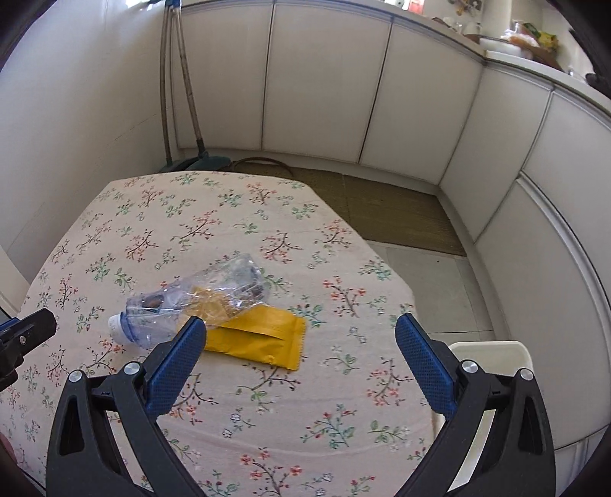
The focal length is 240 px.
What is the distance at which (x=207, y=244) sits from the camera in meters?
0.296

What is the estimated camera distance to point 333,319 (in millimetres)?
254

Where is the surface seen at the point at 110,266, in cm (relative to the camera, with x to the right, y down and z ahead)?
(-26.9, 1.9, 25.1)

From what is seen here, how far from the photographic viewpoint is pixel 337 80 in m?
0.657

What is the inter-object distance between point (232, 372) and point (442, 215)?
1.030 m

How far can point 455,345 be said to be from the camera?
0.234 meters

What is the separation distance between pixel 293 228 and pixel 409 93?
2.471 ft

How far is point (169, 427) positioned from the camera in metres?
0.149

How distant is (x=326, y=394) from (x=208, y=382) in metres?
0.114

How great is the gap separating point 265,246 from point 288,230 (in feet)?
0.153

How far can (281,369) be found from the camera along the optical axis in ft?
0.689

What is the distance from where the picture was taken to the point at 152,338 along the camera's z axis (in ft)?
0.619

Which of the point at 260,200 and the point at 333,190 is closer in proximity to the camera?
the point at 260,200

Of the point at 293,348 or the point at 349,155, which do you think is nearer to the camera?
the point at 293,348

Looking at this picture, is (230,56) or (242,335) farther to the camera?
(230,56)

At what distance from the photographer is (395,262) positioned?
68.6 cm

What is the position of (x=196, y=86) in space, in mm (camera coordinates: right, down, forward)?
(-400, -639, 672)
